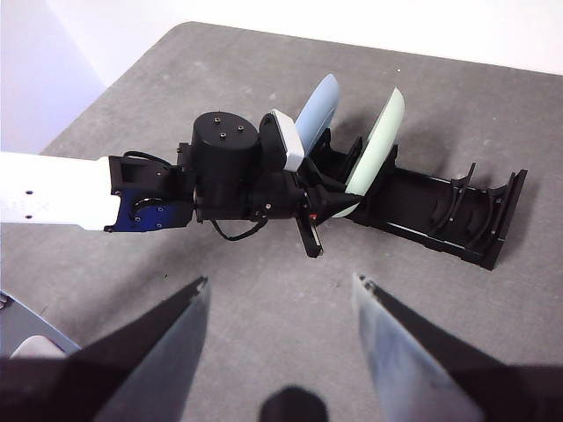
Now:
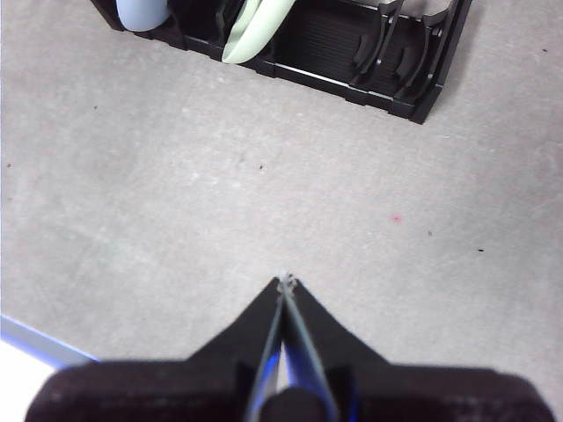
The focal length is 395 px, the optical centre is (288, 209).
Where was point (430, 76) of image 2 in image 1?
[493, 232]
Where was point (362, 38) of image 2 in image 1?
[438, 202]
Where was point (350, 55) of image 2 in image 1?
[428, 214]
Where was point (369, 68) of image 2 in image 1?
[443, 224]
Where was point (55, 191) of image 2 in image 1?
hidden
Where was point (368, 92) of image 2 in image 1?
[443, 241]
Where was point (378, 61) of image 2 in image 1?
[451, 219]
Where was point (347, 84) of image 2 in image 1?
[425, 235]
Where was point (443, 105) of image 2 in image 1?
[509, 256]
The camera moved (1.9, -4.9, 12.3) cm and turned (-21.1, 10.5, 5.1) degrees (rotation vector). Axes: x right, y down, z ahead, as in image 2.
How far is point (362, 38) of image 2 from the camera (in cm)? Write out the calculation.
Same point in image 1: (438, 202)
Lens distortion: small
With the camera's turn undone = (438, 202) rotated by (21.1, -10.5, -5.1) degrees = (360, 42)
Parallax in y = 42 - 38 = 4 px, too small to triangulate
Estimated depth ~ 46.1 cm
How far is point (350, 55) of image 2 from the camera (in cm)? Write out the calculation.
Same point in image 1: (428, 214)
Lens distortion: small
With the camera's turn undone = (428, 214) rotated by (21.1, -10.5, -5.1) degrees = (350, 56)
Parallax in y = 56 - 55 = 1 px, too small to triangulate
Estimated depth ~ 46.1 cm
